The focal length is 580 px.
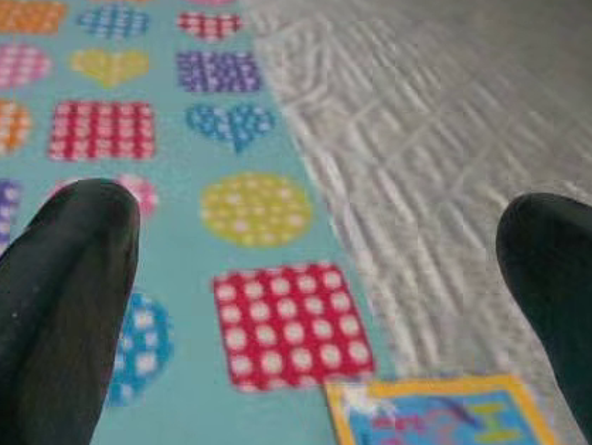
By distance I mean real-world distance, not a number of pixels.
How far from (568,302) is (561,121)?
92.9cm

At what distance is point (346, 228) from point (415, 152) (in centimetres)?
20.0

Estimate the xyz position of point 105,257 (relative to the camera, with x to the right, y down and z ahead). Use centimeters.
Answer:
(-2.7, 0.5, 8.3)

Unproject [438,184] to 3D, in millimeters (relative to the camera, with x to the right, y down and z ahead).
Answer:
(179, -47, 724)

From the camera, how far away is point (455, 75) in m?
0.984

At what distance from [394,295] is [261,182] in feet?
0.688

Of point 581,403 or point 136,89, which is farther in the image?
point 136,89

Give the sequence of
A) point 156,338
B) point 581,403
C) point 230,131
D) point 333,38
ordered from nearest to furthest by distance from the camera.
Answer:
point 581,403 < point 156,338 < point 230,131 < point 333,38

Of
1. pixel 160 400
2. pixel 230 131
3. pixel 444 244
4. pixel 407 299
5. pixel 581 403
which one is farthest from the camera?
pixel 230 131

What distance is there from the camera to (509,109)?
0.916 meters

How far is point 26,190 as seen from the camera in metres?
0.605

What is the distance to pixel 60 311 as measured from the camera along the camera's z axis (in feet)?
0.224

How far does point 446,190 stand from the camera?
0.716 m

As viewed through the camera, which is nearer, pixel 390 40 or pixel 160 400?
pixel 160 400

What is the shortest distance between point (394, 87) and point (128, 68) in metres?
0.415

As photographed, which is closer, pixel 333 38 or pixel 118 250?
pixel 118 250

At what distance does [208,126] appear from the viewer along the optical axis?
751mm

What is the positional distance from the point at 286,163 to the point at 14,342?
2.161 ft

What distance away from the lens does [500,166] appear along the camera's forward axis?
0.777 m

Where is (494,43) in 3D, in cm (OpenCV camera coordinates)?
(40.3, -36.2, 114.5)

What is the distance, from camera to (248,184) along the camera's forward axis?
67.1 centimetres

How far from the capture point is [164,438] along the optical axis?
42.0cm

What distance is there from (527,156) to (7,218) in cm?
66.4
